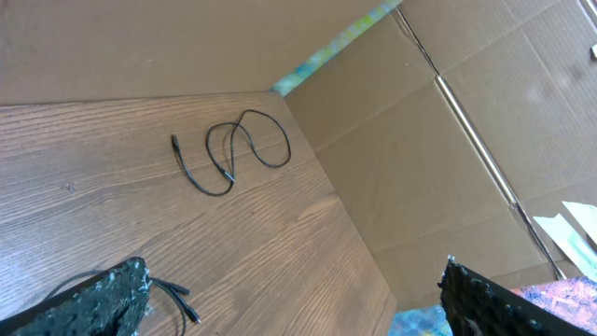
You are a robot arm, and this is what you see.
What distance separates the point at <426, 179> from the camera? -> 0.870 m
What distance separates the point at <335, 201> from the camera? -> 0.977 m
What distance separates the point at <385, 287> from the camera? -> 0.975 m
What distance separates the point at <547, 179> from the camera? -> 0.738 m
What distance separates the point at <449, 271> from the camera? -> 0.093 m
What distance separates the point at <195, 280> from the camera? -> 0.515 m
